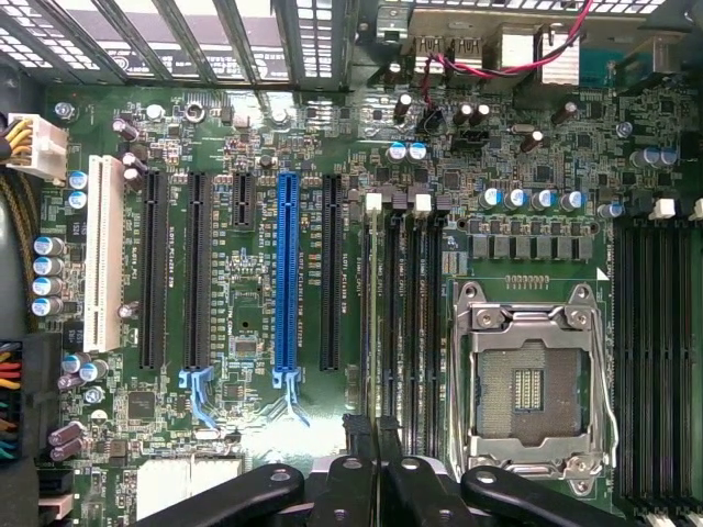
Q: So how far away from us is the motherboard @ (254, 439) in this picture?
A: 20.4 centimeters
Q: So how far away from us is the CPU socket @ (529, 385) in this picture?
A: 20.9 centimeters
Q: So how far away from us is the spot at pixel (442, 346) in this picture?
A: 20.8 centimeters
Q: So how far away from us is the spot at pixel (88, 247) in this picture?
A: 18.9 centimeters
Q: So how far away from us is the spot at pixel (621, 149) in this picture?
A: 21.8 centimeters
